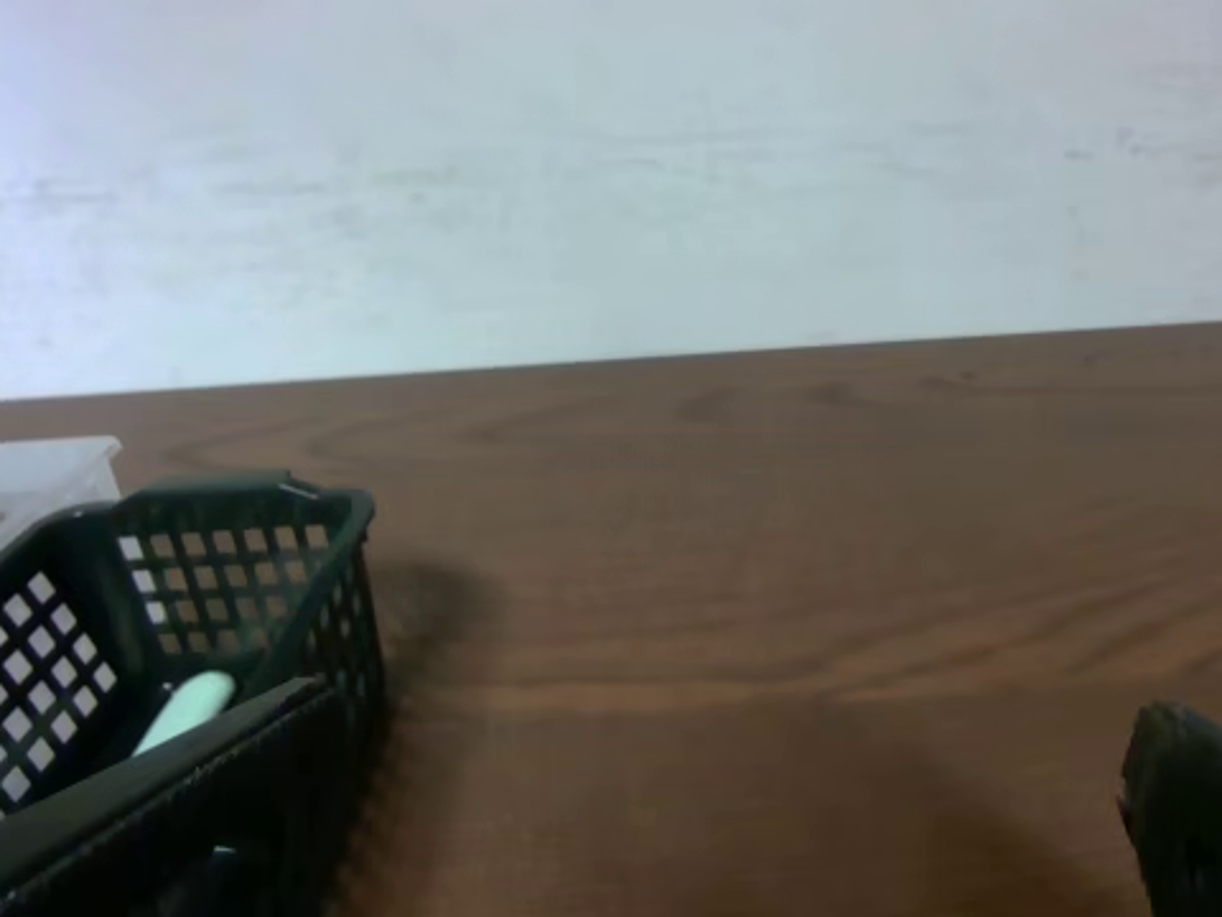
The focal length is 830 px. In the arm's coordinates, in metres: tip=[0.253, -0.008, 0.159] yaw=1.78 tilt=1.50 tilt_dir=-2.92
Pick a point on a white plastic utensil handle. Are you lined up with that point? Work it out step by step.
White plastic utensil handle: at (204, 686)
Going straight down, the gripper lands: below the picture
Gap right in the picture ~ -0.228 m
Gap up in the picture ~ 0.174 m
Picture right, in the arm's axes = (cos(yaw), sin(yaw)) = (cos(1.78), sin(1.78)) = (-0.208, 0.978)
Picture up, in the arm's axes = (-sin(yaw), cos(yaw)) = (-0.978, -0.208)
Move = gap right * picture right + gap up * picture up = -0.228 * (-0.208, 0.978) + 0.174 * (-0.978, -0.208) = (-0.123, -0.259) m
Target = tip + move = (0.253, -0.008) + (-0.123, -0.259) = (0.130, -0.267) m
Distance to move = sqrt((-0.123)**2 + (-0.259)**2) = 0.287 m
Lined up (within 0.02 m)? 0.287 >= 0.02, so no
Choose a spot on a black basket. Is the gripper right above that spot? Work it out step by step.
Black basket: at (187, 582)
Going straight down, the gripper lands: below the picture
Gap right in the picture ~ -0.232 m
Gap up in the picture ~ 0.194 m
Picture right, in the arm's axes = (cos(yaw), sin(yaw)) = (cos(1.78), sin(1.78)) = (-0.208, 0.978)
Picture up, in the arm's axes = (-sin(yaw), cos(yaw)) = (-0.978, -0.208)
Move = gap right * picture right + gap up * picture up = -0.232 * (-0.208, 0.978) + 0.194 * (-0.978, -0.208) = (-0.141, -0.267) m
Target = tip + move = (0.253, -0.008) + (-0.141, -0.267) = (0.112, -0.275) m
Distance to move = sqrt((-0.141)**2 + (-0.267)**2) = 0.302 m
Lined up (within 0.02 m)? 0.302 >= 0.02, so no
